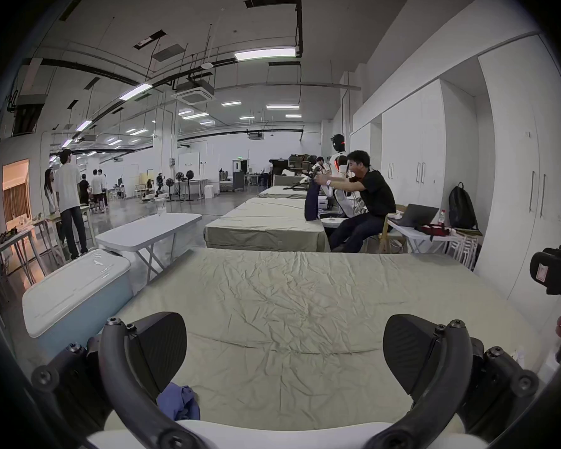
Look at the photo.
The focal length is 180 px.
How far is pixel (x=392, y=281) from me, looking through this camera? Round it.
About 0.8 m from the camera.
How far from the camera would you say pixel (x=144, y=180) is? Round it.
Maybe 6.6 m.
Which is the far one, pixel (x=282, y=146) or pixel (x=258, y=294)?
The farther one is pixel (x=282, y=146).
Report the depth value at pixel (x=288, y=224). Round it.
Depth: 1.8 m.
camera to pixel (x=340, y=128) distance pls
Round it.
It's 6.5 m away.
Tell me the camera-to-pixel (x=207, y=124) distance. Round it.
Estimated at 6.9 m.
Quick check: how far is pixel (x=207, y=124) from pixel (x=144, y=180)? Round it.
About 3.9 m.
